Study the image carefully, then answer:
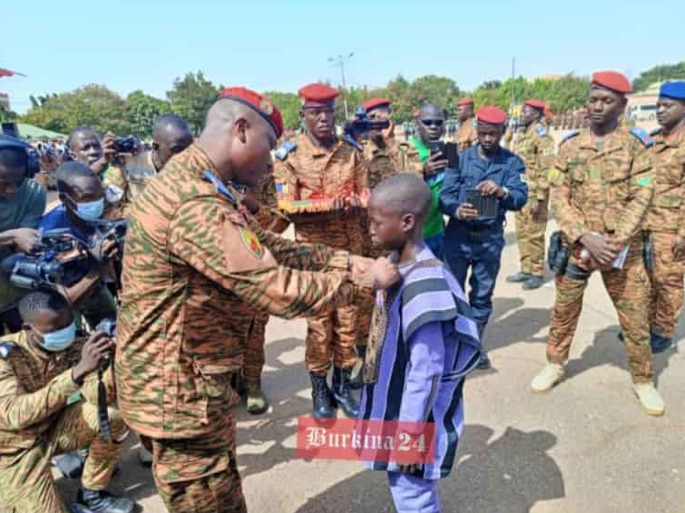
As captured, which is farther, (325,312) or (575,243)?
(575,243)

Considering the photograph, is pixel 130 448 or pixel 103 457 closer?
pixel 103 457

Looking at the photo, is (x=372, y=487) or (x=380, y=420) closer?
(x=380, y=420)

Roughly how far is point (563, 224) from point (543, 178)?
10.8 ft

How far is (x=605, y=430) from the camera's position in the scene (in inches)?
123

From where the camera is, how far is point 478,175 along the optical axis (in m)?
3.87

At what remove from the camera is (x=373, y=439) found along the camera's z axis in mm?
2019

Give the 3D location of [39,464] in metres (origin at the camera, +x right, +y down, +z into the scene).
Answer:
(-1.56, 1.07, 2.35)

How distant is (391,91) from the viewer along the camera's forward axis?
61110mm

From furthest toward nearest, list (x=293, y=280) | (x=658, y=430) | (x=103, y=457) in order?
(x=658, y=430), (x=103, y=457), (x=293, y=280)

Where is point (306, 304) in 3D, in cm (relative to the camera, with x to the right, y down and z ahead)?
(-12, 16, 152)

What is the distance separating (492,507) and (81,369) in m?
2.27

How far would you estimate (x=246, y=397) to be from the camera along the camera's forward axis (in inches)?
146

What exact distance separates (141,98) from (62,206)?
61880 millimetres

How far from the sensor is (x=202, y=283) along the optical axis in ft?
5.26

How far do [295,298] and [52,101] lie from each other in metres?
71.1

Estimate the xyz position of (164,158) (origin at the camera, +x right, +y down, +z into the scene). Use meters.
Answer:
(-1.40, -0.77, 3.61)

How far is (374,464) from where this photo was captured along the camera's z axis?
2005 mm

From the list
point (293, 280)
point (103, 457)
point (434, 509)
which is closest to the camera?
point (293, 280)

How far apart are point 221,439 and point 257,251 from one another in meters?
0.82

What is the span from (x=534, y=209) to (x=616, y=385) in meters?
3.11

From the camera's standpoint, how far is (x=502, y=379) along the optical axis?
12.6ft

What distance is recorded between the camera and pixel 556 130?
38380mm
